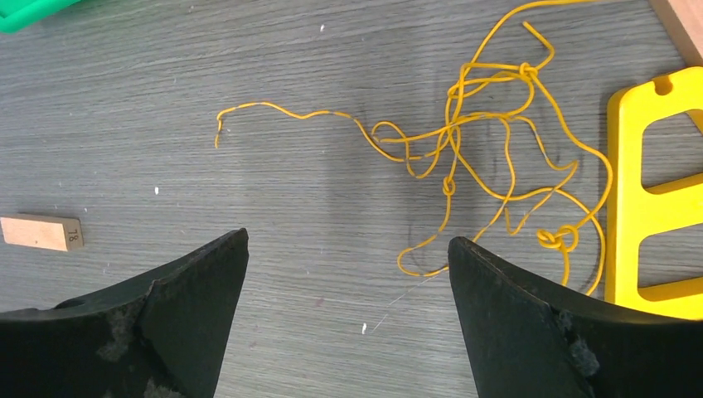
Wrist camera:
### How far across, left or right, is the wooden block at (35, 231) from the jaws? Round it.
About 11 inches left.

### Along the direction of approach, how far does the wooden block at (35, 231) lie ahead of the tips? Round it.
Estimated 3 inches.

